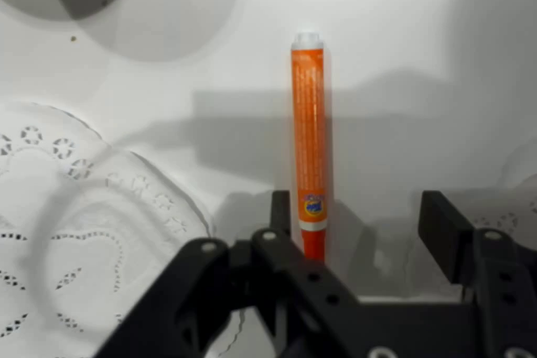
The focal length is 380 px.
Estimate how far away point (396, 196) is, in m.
0.226
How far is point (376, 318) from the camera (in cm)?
8.1
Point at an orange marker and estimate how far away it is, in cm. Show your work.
Location: (308, 45)
Endpoints: (295, 147), (325, 146)
Apparent span = √((325 − 295)² + (147 − 146)²) = 30 px
Physical span ≈ 1.6 cm
Distance = focal length × physical span ÷ apparent span = 380 × 1.6 ÷ 30 = 20.3 cm
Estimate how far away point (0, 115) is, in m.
0.216
